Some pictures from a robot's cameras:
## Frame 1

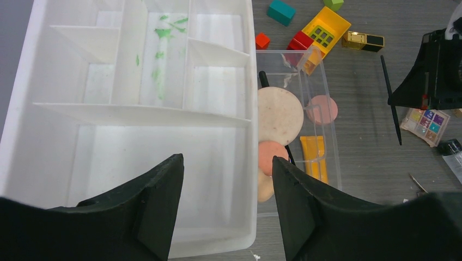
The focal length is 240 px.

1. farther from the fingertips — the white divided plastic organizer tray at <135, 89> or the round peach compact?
The round peach compact
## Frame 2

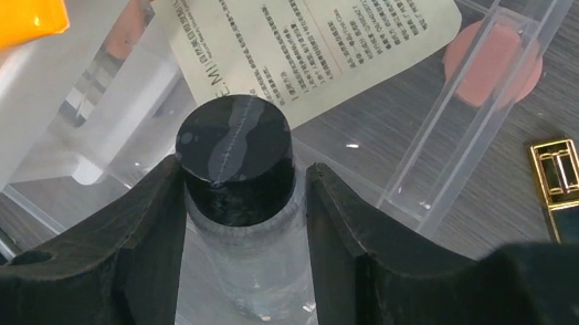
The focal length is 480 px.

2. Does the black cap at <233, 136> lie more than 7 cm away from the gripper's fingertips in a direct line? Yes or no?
No
